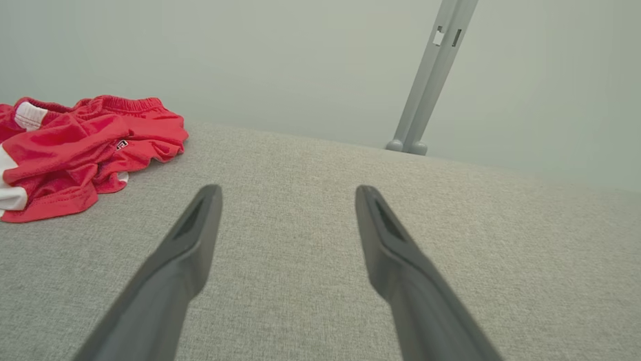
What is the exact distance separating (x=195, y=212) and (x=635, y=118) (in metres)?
1.03

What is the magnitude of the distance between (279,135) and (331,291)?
0.24 metres

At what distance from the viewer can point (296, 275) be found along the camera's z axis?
0.800ft

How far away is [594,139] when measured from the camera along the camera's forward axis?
82.7 centimetres

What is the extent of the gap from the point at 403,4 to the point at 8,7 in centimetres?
73.1

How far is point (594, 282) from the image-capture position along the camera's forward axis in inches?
12.30

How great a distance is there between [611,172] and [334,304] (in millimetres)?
960

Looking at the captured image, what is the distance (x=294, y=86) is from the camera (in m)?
0.71

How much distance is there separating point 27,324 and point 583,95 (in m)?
0.97

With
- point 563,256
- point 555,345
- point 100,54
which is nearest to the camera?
point 555,345

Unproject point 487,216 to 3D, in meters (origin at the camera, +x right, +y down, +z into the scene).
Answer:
(0.169, 0.037, 0.361)

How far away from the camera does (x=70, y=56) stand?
1.946 feet

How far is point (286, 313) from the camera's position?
219 millimetres

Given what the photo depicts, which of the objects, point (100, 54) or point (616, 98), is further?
point (616, 98)

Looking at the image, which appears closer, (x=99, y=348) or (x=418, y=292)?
(x=99, y=348)

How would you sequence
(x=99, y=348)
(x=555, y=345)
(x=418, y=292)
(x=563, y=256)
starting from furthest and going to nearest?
(x=563, y=256) > (x=555, y=345) > (x=418, y=292) > (x=99, y=348)

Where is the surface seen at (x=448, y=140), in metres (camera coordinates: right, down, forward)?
(0.289, -0.090, 0.801)

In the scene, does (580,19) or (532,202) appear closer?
(532,202)

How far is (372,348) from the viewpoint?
0.704 ft

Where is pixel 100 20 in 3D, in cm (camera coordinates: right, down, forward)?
(-40.7, -30.0, 56.9)

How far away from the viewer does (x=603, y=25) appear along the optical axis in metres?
0.68

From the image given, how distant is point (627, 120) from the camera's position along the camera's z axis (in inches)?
31.60

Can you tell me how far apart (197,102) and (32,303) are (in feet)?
1.88
